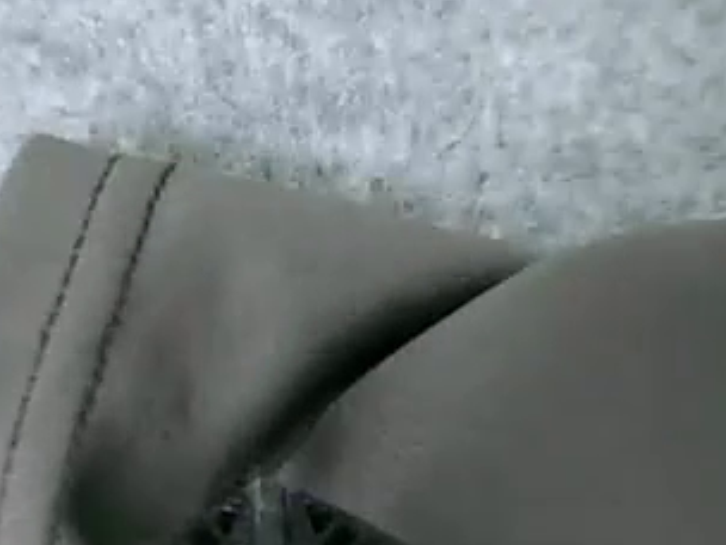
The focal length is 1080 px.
Say how far the stitched sleeve hem at column 39, row 374 is from the surface at column 91, row 338.
Answer:
About 0.008 m apart.
What's the distance from my viewpoint to the stitched sleeve hem at column 39, row 374?
Answer:
It's about 0.138 m away.
Give me the range from the camera to the surface at column 397, row 319.
Answer:
Depth: 0.148 m.
how far is the surface at column 170, row 192 from the surface at column 404, row 421 in real life
Answer:
They're about 0.044 m apart.
Is the surface at column 237, row 249 less than 0.07 m from the camera? True or false?
Answer:
false
Say the depth of the surface at column 91, row 338.
Answer:
Around 0.139 m.
